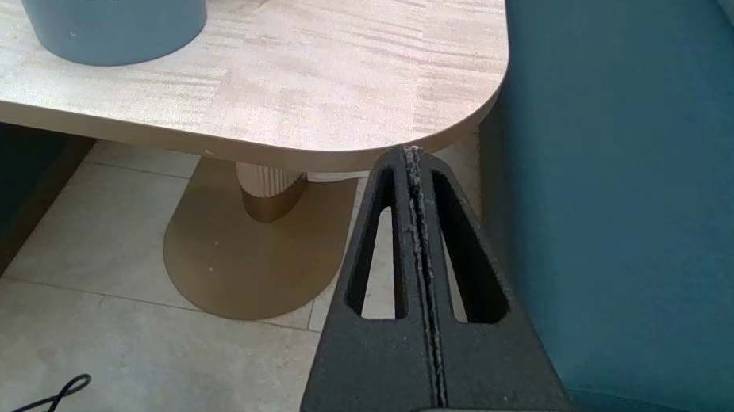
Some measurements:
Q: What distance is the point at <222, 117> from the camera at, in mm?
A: ~329 mm
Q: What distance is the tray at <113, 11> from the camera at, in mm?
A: ~315 mm
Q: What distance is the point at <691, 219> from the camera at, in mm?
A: ~720 mm
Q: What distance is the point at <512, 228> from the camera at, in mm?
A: ~734 mm
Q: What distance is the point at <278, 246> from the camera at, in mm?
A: ~1070 mm
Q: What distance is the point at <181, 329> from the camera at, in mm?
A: ~944 mm
